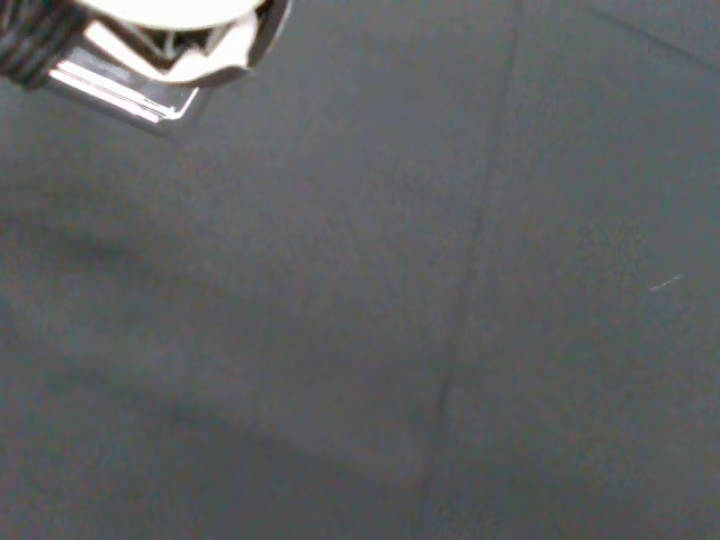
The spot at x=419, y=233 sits 38.8cm from the camera.
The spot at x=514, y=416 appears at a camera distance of 35.1cm.
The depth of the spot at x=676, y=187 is 47.2cm.
